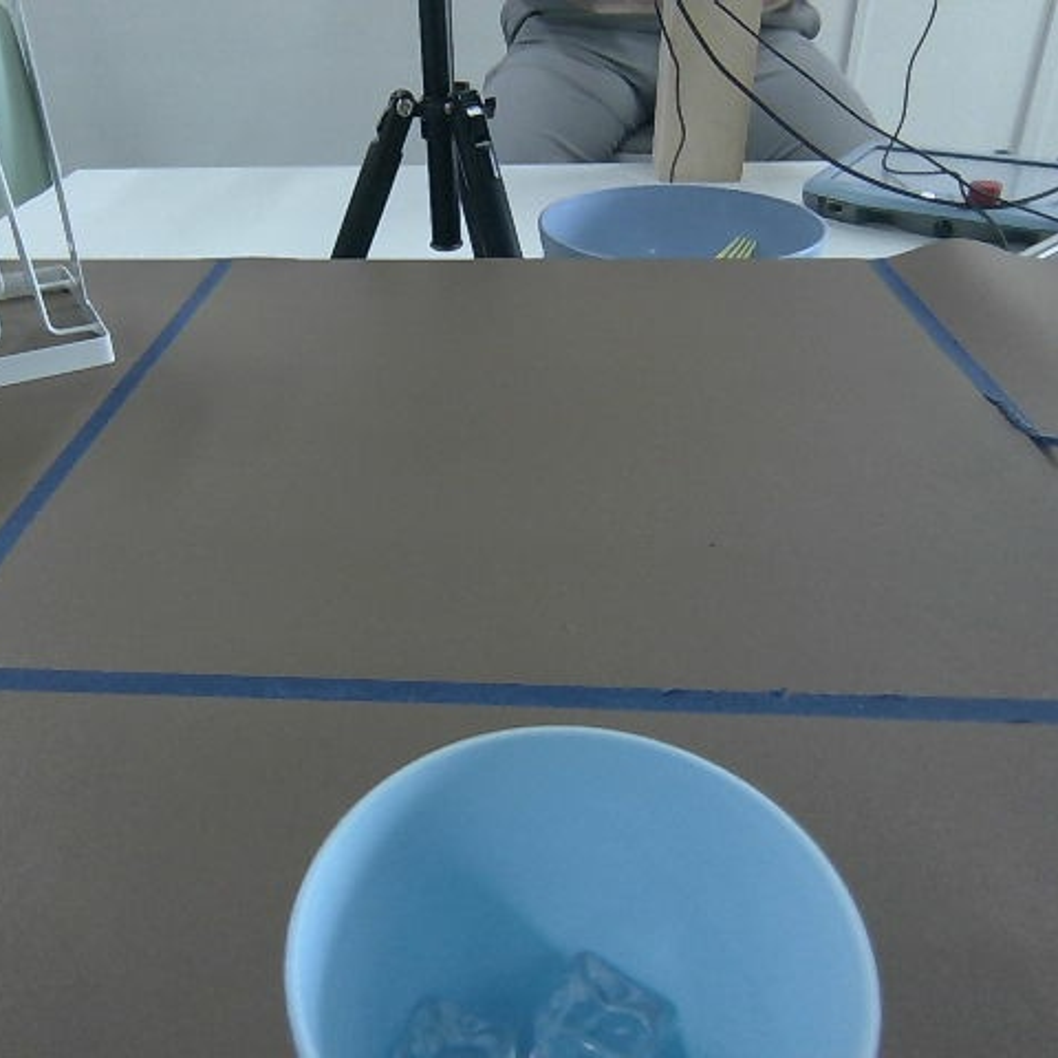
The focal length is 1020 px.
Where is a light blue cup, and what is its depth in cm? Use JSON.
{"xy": [519, 849], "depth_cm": 17.7}
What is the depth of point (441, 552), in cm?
36.8
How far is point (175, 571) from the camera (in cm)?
36.1
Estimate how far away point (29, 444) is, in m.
0.445
